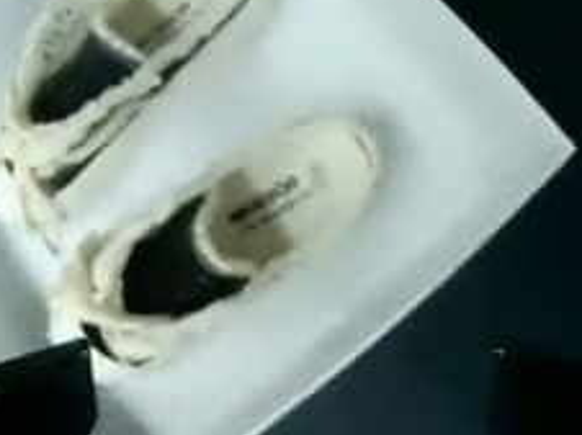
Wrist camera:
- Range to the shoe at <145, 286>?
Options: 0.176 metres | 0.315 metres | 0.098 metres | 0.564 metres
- 0.315 metres
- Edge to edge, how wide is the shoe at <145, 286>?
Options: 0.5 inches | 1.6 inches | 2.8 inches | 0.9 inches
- 2.8 inches
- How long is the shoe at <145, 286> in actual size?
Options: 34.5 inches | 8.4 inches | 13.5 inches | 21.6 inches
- 8.4 inches
